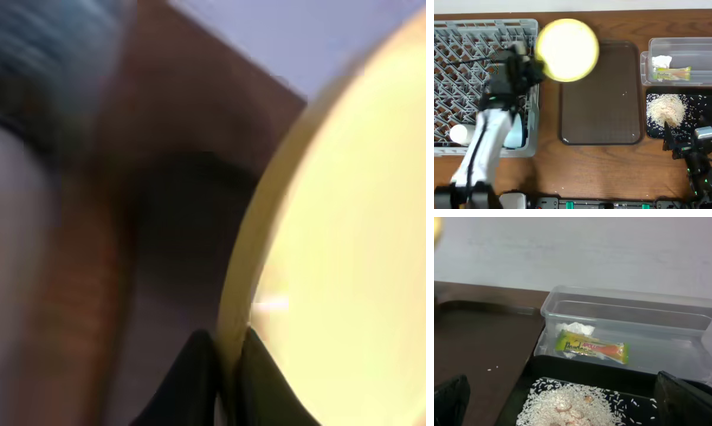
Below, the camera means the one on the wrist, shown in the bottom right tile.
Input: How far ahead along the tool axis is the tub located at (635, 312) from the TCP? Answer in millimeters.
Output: 290
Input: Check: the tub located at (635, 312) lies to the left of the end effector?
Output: no
